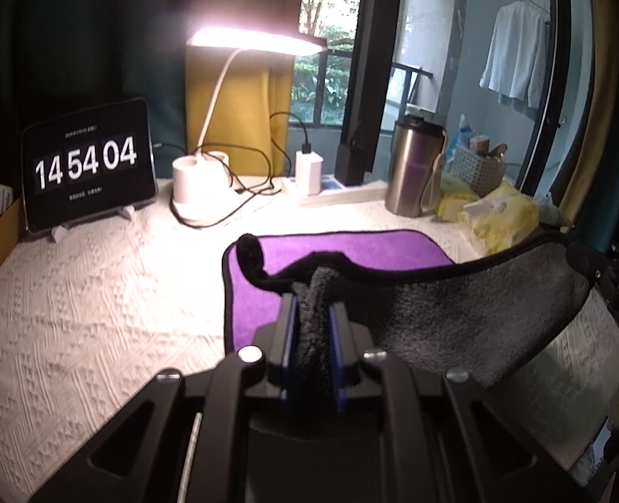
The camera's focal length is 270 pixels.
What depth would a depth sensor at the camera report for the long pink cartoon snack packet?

No long pink cartoon snack packet in view.

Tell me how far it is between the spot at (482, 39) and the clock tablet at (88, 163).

About 2687 millimetres.

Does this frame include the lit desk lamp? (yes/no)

Yes.

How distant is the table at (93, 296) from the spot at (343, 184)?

About 413 millimetres.

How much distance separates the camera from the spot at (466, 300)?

About 149 millimetres.

